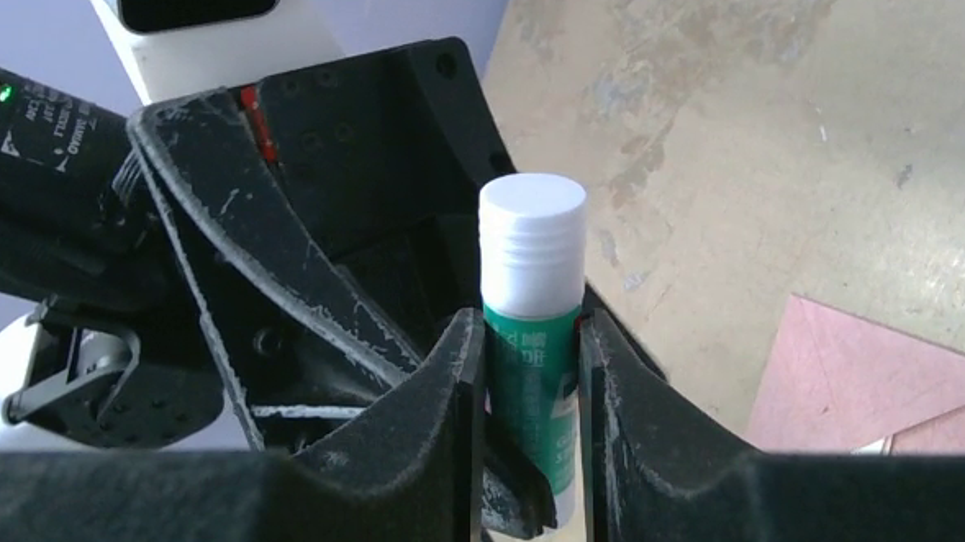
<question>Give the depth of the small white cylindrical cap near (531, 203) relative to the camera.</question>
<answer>0.126 meters</answer>
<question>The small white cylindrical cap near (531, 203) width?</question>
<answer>0.019 meters</answer>
